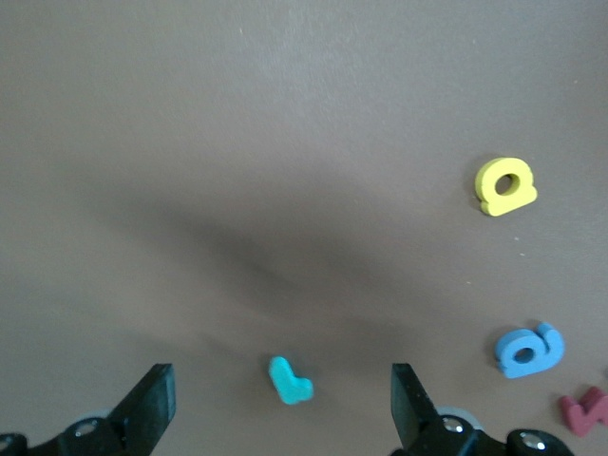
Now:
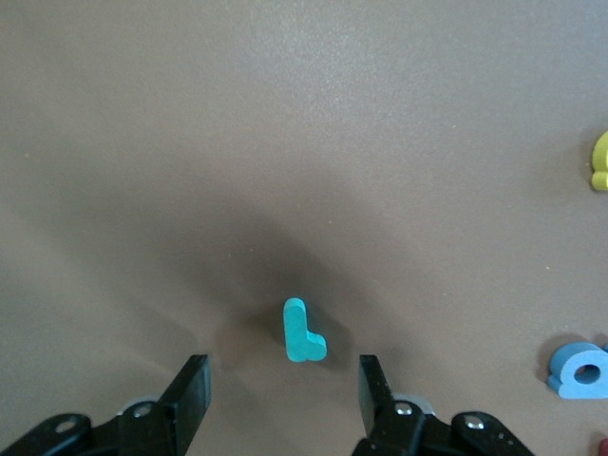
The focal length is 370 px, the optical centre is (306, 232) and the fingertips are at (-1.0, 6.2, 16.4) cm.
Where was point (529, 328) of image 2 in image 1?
[470, 329]
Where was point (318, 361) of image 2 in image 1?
[307, 400]
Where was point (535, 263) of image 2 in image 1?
[459, 278]
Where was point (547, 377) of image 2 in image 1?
[496, 363]
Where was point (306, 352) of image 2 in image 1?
[294, 395]
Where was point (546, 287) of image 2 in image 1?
[473, 294]
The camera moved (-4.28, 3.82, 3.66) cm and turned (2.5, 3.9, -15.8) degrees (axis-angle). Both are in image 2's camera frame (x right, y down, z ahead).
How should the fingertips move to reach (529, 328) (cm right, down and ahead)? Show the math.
Same point in image 1: (470, 329)
Lens distortion: small
With the camera's turn undone = (470, 329) rotated by (-2.5, -3.9, 15.8) degrees = (409, 381)
Disparity in x = 409 - 529 = -120 px
Pixels from centre = 409 - 306 = 103 px
Depth = (focal length · move right - pixels from centre · move ahead) / disparity = (370 · (-4.28) - 103 · 3.66) / (-120) = (-1583.6 - 376.98) / (-120) = -1960.58 / (-120) = 16.3 cm
Right of the camera = (x - centre x) · depth / focal length = (529 - 306) · 16.3 / 370 = 9.8 cm
Down from the camera = (y - centre y) · depth / focal length = (328 - 232) · 16.3 / 370 = 4.2 cm
Offset = (right, down, depth) - fingertips = (9.8, 4.2, 16.3) - (-1.0, 6.2, 16.4) = (10.8, -2.0, -0.1) cm
Would closing now pinch that exact spot? no
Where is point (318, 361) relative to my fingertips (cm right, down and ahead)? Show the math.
Same point in image 1: (307, 400)
Lens distortion: small
With the camera's turn undone = (307, 400) rotated by (-2.5, -3.9, 15.8) degrees = (232, 411)
Disparity in x = 232 - 318 = -86 px
Pixels from centre = 232 - 306 = -74 px
Depth = (focal length · move right - pixels from centre · move ahead) / disparity = (370 · (-4.28) - (-74) · 3.66) / (-86) = (-1583.6 - (-270.84)) / (-86) = -1312.76 / (-86) = 15.3 cm
Right of the camera = (x - centre x) · depth / focal length = (318 - 306) · 15.3 / 370 = 0.5 cm
Down from the camera = (y - centre y) · depth / focal length = (361 - 232) · 15.3 / 370 = 5.3 cm
Offset = (right, down, depth) - fingertips = (0.5, 5.3, 15.3) - (-1.0, 6.2, 16.4) = (1.5, -0.9, -1.1) cm
Would closing now pinch that exact spot? yes
